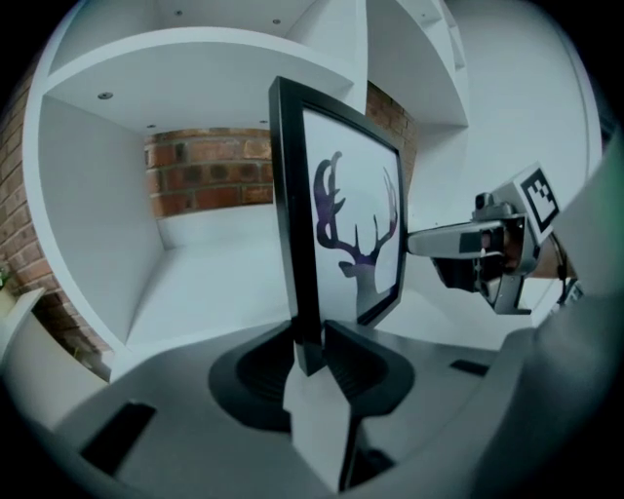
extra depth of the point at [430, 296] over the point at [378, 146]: 0.088 m
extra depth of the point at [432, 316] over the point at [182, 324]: 0.042 m
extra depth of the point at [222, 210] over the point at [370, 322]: 0.157 m
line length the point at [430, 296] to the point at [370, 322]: 0.166 m
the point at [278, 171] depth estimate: 0.074 m
